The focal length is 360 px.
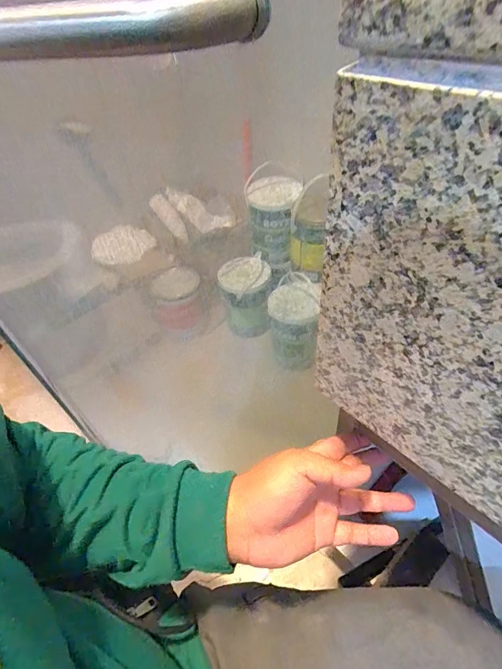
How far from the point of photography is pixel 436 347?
19.0cm

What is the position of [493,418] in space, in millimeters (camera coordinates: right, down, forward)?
(126, 43, 188)

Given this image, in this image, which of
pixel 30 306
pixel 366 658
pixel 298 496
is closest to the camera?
pixel 298 496

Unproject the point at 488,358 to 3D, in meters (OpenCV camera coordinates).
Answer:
(0.111, 0.011, 0.170)

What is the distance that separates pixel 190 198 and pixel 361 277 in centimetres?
126.5

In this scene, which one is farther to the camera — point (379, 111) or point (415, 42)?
point (379, 111)

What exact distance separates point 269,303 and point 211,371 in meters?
0.312

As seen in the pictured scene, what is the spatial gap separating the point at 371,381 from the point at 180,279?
1.018 m

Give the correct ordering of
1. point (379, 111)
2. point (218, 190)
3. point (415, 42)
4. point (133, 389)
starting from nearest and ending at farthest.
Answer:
point (415, 42), point (379, 111), point (133, 389), point (218, 190)

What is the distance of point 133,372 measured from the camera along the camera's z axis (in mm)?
1187

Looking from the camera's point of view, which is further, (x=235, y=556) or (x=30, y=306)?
(x=30, y=306)

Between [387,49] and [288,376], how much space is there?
1066 mm

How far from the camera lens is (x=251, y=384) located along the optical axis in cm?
121.7

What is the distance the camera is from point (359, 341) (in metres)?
0.234

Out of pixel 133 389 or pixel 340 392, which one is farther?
pixel 133 389

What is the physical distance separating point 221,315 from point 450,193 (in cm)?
109.3

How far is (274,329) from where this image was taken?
46.16 inches

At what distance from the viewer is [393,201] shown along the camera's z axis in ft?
0.530

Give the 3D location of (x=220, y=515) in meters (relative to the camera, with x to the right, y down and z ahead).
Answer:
(-0.024, 0.144, 0.288)

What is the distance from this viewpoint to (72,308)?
1095 millimetres

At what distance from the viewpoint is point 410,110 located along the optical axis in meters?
0.137

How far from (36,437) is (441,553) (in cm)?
64.6

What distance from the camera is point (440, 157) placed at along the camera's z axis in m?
0.137
